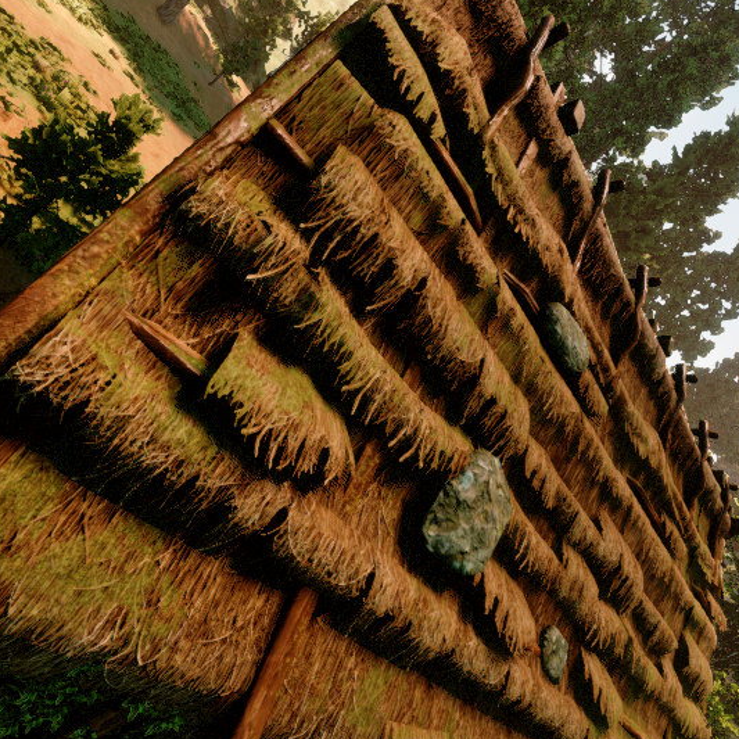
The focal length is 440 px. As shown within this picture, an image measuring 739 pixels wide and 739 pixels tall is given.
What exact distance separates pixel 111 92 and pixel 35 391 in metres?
15.7

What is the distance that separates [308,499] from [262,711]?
1.08 metres

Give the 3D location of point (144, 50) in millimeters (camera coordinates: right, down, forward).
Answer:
(-10149, -14416, 18885)

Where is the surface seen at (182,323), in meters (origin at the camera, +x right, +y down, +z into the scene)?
(-0.99, -0.25, 2.29)

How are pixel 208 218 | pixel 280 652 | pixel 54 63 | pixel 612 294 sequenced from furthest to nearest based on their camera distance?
1. pixel 54 63
2. pixel 612 294
3. pixel 280 652
4. pixel 208 218

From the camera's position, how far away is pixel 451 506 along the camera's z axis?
3.46 meters

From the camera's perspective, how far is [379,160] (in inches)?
123

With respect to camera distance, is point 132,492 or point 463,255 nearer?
point 132,492

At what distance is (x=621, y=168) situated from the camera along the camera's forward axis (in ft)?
120

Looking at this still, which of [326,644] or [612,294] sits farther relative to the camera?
[612,294]

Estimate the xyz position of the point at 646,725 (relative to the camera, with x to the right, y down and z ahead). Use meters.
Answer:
(3.96, 5.09, 6.82)

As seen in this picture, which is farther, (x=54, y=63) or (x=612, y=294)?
(x=54, y=63)

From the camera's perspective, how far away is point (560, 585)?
16.0 feet

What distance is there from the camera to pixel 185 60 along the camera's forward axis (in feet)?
74.1

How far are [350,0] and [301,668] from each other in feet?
234

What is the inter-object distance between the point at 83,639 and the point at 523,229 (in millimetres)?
4500

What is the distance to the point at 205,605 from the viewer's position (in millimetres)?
2341

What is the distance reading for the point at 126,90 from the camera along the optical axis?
568 inches

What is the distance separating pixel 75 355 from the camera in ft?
5.93

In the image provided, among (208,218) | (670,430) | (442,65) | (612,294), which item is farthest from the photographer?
(670,430)

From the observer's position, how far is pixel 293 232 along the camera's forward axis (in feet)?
8.87

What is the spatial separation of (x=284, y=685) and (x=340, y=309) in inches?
88.2

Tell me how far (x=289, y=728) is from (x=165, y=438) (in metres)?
1.93
